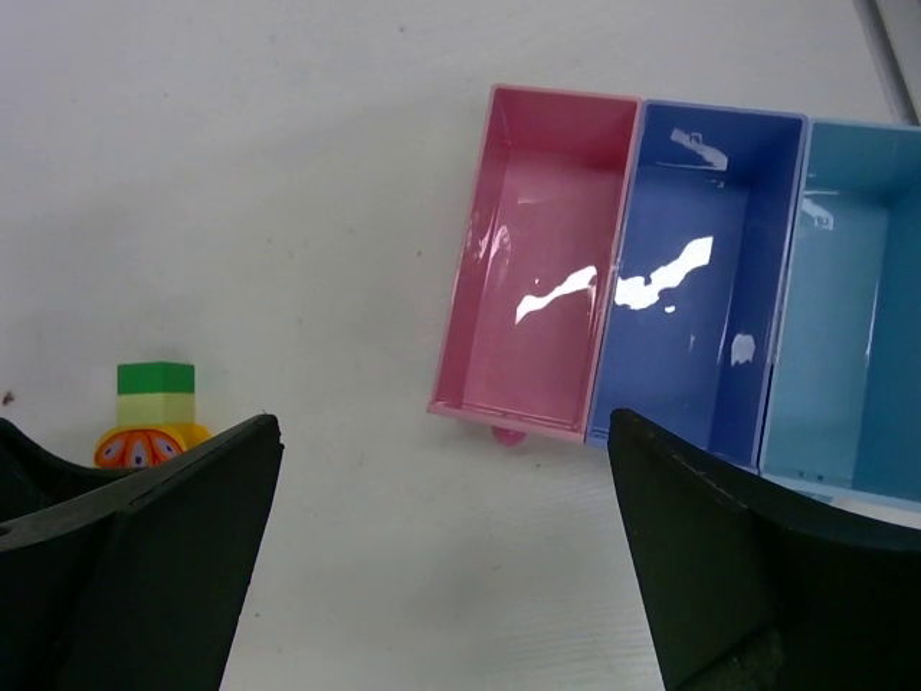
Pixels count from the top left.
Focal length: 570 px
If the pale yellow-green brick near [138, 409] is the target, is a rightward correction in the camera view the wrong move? yes
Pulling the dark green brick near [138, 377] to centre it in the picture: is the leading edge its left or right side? right
